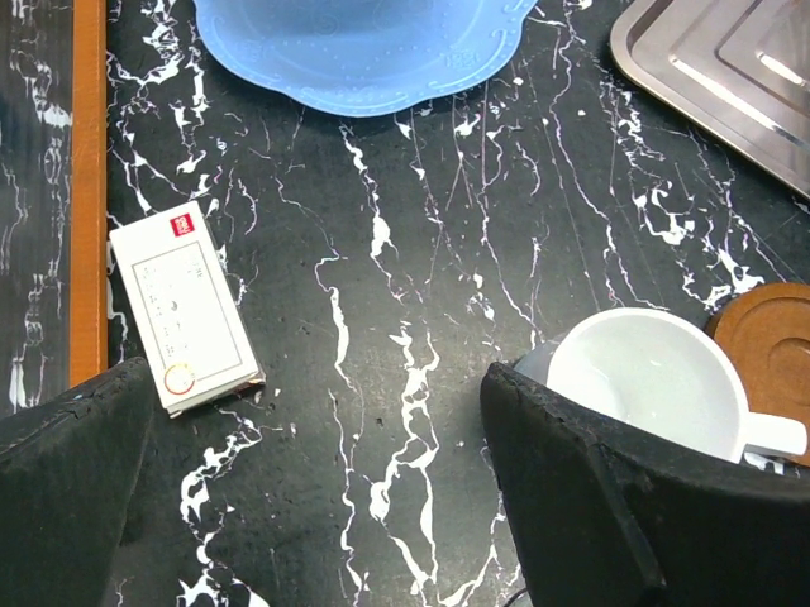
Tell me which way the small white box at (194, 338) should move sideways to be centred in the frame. right
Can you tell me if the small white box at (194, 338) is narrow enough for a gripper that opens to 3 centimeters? no
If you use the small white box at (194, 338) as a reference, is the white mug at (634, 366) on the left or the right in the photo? right
